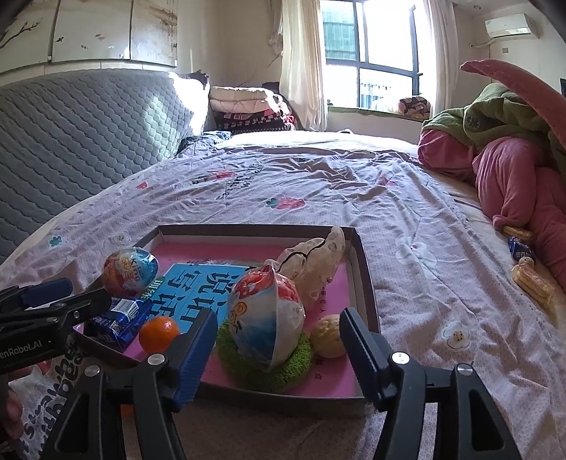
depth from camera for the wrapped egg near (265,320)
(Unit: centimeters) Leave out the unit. 12.6
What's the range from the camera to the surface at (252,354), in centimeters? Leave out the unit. 12.4
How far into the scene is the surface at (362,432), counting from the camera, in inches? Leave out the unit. 4.1
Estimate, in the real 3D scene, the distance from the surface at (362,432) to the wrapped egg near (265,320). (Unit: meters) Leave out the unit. 0.103
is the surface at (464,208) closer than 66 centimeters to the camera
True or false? True
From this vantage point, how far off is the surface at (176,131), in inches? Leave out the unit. 47.3
